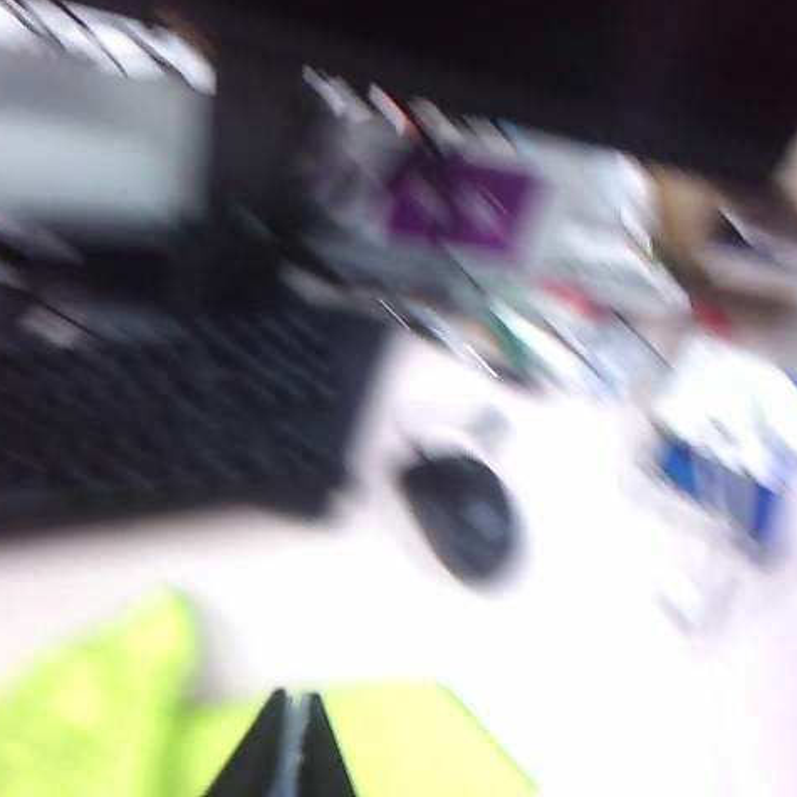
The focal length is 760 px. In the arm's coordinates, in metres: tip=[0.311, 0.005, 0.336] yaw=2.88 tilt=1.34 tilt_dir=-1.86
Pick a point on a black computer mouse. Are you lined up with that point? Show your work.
Black computer mouse: pixel (458, 499)
Spot straight below the gripper: below the picture
Gap right in the picture ≈ 0.095 m
Gap up in the picture ≈ 0.256 m
Picture right, in the arm's axes = (cos(yaw), sin(yaw)) = (cos(2.88), sin(2.88)) = (-0.966, 0.259)
Picture up, in the arm's axes = (-sin(yaw), cos(yaw)) = (-0.259, -0.966)
Move = gap right * picture right + gap up * picture up = 0.095 * (-0.966, 0.259) + 0.256 * (-0.259, -0.966) = (-0.158, -0.223) m
Goal = tip + move = (0.311, 0.005) + (-0.158, -0.223) = (0.153, -0.218) m
Length of the move = sqrt((-0.158)^2 + (-0.223)^2) = 0.273 m
Lined up (within 0.02 m)? 0.273 >= 0.02, so no
